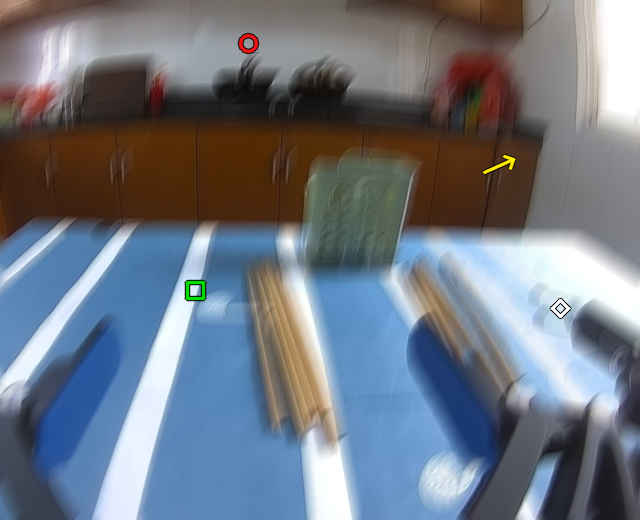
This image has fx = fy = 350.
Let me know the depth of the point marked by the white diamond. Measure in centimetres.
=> 41 centimetres
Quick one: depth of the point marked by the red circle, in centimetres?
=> 171 centimetres
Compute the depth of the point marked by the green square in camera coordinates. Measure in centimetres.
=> 39 centimetres
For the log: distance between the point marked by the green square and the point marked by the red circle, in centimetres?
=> 186 centimetres
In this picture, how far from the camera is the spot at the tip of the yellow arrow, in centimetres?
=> 172 centimetres
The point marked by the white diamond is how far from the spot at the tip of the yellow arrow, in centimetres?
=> 164 centimetres
